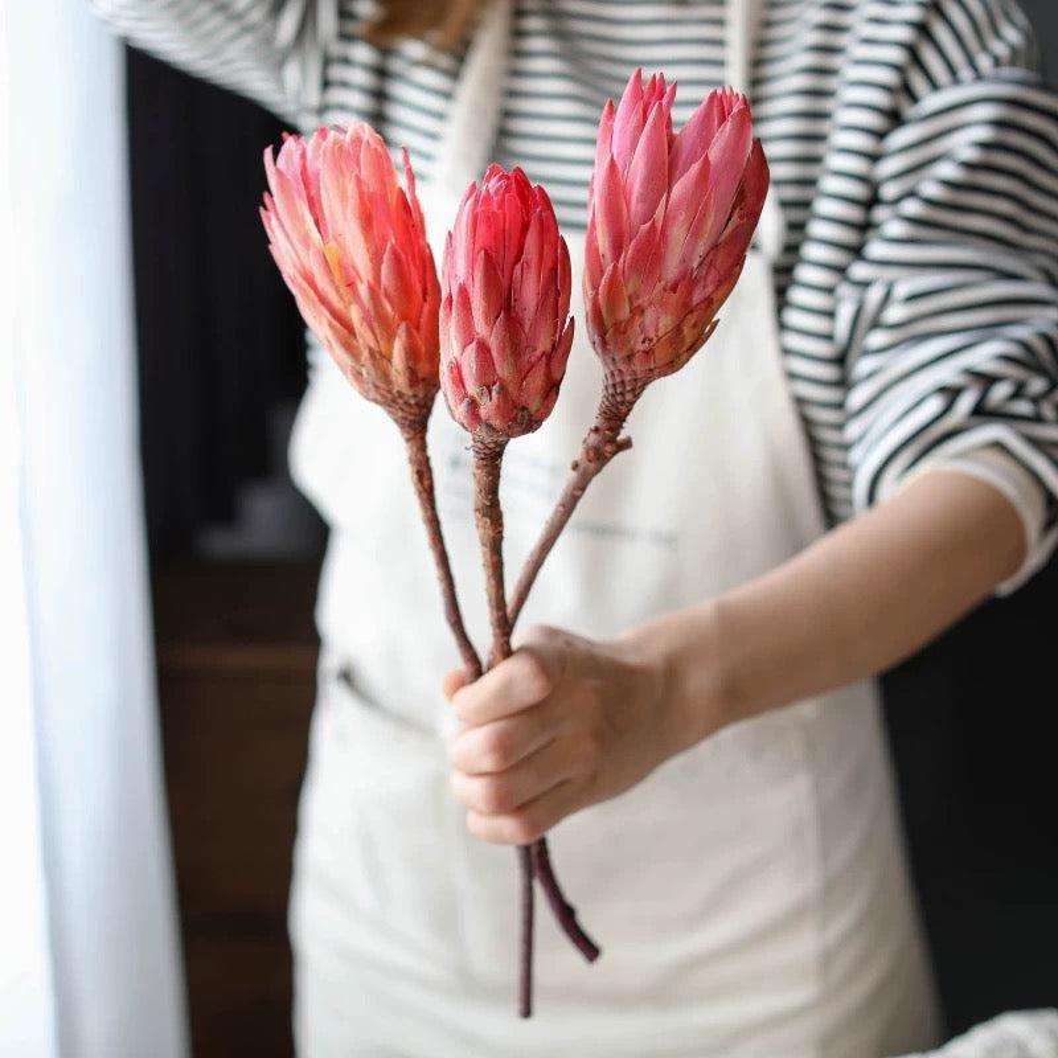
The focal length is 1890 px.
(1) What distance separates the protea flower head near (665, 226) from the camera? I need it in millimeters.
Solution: Approximately 739 mm.
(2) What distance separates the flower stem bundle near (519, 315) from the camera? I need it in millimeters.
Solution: Approximately 740 mm.
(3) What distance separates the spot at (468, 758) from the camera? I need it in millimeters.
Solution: Approximately 929 mm.
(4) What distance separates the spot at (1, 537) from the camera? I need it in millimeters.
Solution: Approximately 984 mm.
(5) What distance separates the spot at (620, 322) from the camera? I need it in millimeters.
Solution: Approximately 757 mm.
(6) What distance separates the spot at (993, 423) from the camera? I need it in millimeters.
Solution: Approximately 1088 mm.
